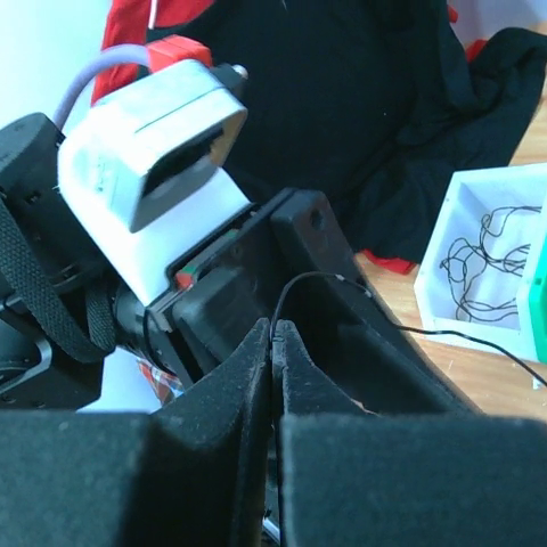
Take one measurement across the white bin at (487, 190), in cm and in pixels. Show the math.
Actual size ≈ 17.3 cm
Edges: (473, 335), (498, 168)
Size in the image = √((498 − 473)² + (335 − 168)²) = 169 px
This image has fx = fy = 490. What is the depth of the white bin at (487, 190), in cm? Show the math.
Depth = focal length × actual size ÷ size in the image = 490 × 17.3 ÷ 169 = 50.2 cm
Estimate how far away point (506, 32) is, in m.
0.612
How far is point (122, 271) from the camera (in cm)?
17.0
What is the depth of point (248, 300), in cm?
16.5
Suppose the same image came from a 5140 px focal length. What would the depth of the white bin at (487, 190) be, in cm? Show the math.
Depth = focal length × actual size ÷ size in the image = 5140 × 17.3 ÷ 169 = 526.2 cm
